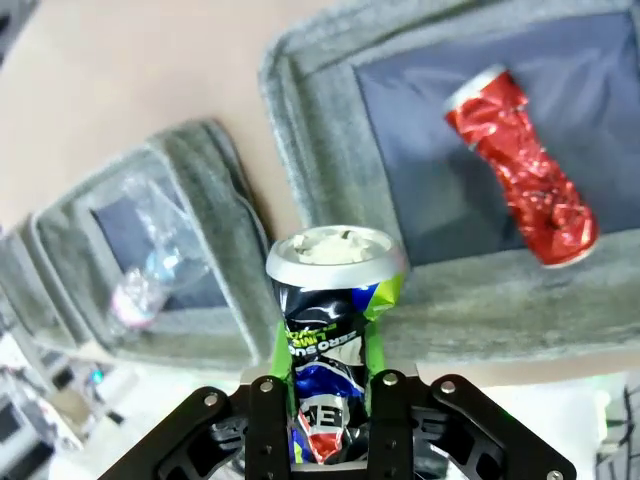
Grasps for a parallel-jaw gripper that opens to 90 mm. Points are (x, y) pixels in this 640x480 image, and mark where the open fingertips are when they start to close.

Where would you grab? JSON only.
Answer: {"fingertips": [[485, 192], [560, 142]]}

